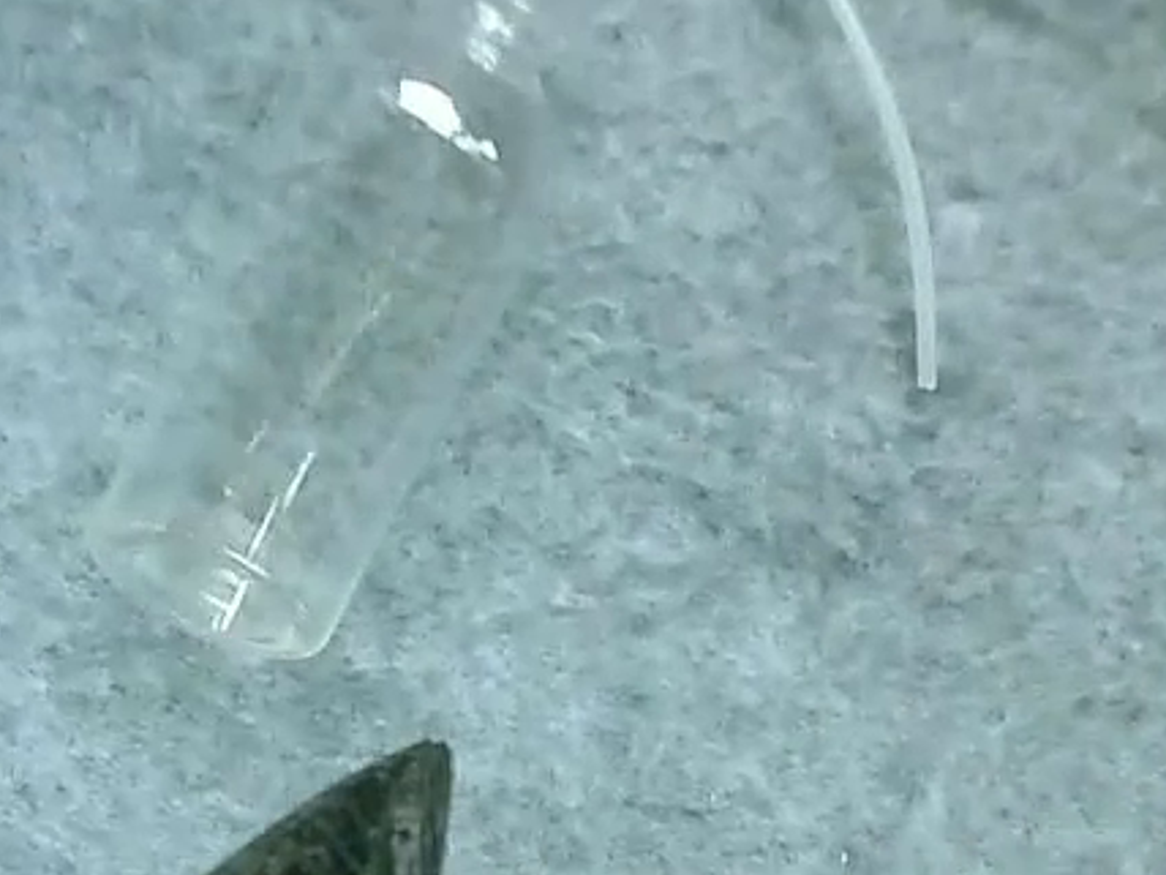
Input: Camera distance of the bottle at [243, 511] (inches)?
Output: 8.6 in
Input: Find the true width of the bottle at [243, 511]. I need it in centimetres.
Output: 3.8 cm
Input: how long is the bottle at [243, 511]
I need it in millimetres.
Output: 119 mm
